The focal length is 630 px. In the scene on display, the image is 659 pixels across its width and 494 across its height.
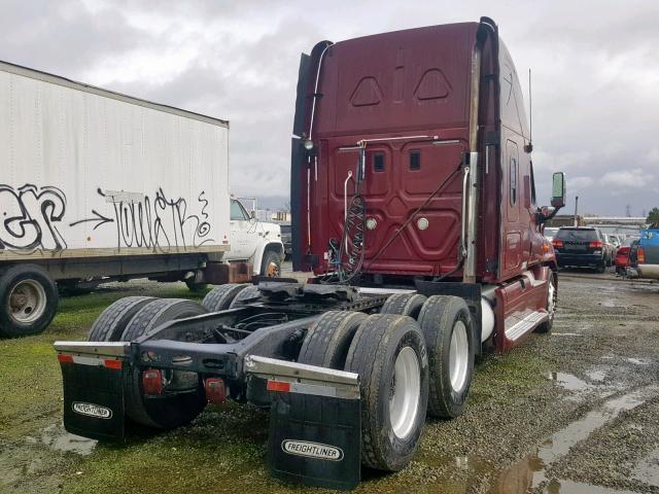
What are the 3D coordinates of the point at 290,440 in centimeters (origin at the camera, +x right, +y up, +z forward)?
(-21, -106, 341)

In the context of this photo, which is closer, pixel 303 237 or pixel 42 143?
pixel 303 237

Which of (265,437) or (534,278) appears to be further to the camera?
(534,278)

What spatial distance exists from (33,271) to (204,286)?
221 inches

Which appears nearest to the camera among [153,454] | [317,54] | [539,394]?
[153,454]

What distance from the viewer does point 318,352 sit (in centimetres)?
381

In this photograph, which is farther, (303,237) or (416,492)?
(303,237)

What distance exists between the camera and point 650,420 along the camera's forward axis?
498cm

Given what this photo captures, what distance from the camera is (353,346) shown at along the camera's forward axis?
12.4 ft

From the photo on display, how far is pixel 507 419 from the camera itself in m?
4.94

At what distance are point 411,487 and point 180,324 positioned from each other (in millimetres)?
1973

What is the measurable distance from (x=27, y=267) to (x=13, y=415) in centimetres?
401

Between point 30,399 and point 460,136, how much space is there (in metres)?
4.70

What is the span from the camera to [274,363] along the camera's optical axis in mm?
3473

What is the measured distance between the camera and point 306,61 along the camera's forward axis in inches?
278

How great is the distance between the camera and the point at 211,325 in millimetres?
4875

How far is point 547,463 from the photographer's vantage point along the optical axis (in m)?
4.05

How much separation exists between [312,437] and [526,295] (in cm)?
490

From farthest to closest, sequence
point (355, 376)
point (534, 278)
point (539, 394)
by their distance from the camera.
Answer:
point (534, 278) > point (539, 394) > point (355, 376)

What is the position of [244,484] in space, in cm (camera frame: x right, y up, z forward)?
(-50, -139, 366)

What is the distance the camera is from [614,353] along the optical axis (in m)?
7.73

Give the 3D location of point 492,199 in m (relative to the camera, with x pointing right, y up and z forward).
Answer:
(1.62, 0.48, 6.25)

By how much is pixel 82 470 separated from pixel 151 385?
64 centimetres
